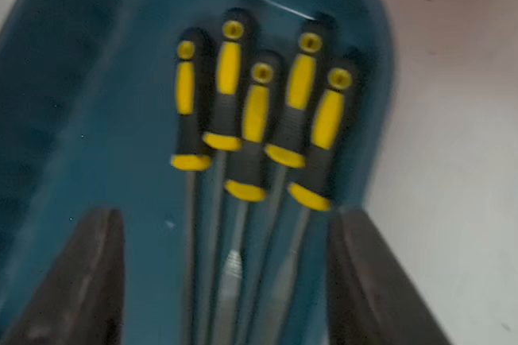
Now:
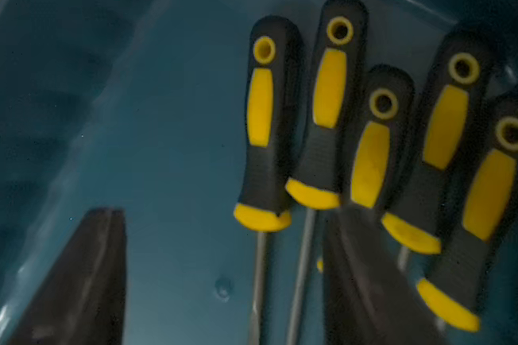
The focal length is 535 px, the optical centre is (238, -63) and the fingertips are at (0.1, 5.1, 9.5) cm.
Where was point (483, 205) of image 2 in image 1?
[325, 127]
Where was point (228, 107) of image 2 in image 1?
[164, 92]
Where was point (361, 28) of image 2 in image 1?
[248, 27]
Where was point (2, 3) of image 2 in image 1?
[1, 45]
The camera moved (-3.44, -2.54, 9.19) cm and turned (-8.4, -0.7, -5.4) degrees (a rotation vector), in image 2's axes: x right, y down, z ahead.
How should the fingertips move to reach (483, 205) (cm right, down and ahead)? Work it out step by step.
Match in image 1: (325, 127)
Lens distortion: small
Corrected for the turn = (325, 127) rotated by (8.4, 0.7, 5.4) degrees = (314, 50)
Parallax in x = 314 - 483 = -169 px
Pixels from centre = 314 - 238 = 76 px
Depth = (focal length * move right - pixels from centre * move ahead) / parallax = (535 * (-3.44) - 76 * 9.19) / (-169) = (-1840.4 - 698.44) / (-169) = -2538.84 / (-169) = 15.0 cm
Right of the camera ≈ 6.9 cm
Down from the camera ≈ 7.0 cm
Offset = (right, down, depth) - fingertips = (6.9, 7.0, 15.0) - (0.1, 5.1, 9.5) = (6.8, 1.9, 5.5) cm
Between the fingers? no
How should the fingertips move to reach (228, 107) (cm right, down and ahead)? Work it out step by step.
Match in image 1: (164, 92)
Lens distortion: small
Corrected for the turn = (164, 92) rotated by (8.4, 0.7, 5.4) degrees = (163, 3)
Parallax in y = 3 - 107 = -104 px
Pixels from centre = 3 - (-63) = 66 px
Depth = (focal length * move down - pixels from centre * move ahead) / parallax = (535 * (-2.54) - 66 * 9.19) / (-104) = (-1358.9 - 606.54) / (-104) = -1965.44 / (-104) = 18.9 cm
Right of the camera ≈ -0.4 cm
Down from the camera ≈ 5.6 cm
Offset = (right, down, depth) - fingertips = (-0.4, 5.6, 18.9) - (0.1, 5.1, 9.5) = (-0.5, 0.5, 9.4) cm
Between the fingers? no
